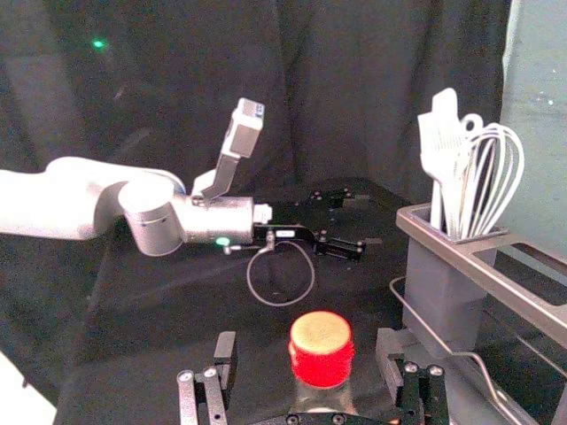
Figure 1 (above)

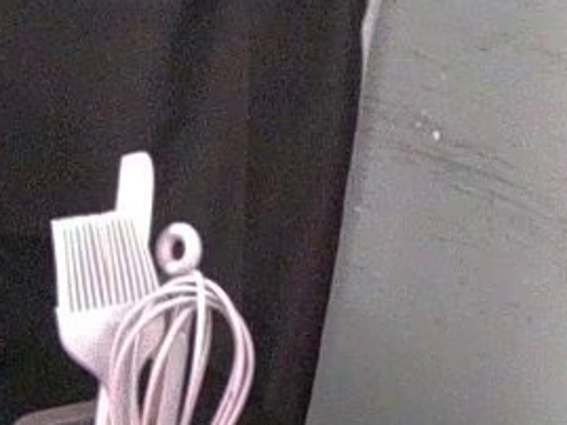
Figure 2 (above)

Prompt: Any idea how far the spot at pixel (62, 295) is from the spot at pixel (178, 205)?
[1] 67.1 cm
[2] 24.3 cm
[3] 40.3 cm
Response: 1

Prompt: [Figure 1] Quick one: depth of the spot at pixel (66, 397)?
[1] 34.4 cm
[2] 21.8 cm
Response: 1

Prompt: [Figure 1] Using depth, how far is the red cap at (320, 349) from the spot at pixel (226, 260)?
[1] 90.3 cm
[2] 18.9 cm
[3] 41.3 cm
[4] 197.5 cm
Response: 3

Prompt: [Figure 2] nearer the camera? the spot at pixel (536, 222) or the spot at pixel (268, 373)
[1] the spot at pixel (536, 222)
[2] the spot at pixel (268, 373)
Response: 1

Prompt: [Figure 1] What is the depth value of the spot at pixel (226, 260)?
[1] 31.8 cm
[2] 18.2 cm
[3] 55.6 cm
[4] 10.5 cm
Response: 3

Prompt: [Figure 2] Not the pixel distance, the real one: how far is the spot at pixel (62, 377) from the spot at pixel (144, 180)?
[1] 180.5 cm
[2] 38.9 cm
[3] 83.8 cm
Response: 2

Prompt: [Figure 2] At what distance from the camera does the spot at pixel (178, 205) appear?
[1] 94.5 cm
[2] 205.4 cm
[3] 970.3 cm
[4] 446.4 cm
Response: 1

